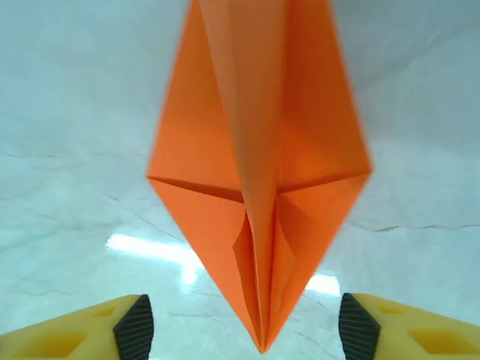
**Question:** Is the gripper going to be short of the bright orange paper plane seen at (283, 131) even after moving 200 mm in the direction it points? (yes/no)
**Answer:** no

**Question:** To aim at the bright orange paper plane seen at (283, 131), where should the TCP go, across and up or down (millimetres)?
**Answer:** 19 mm right and 28 mm up

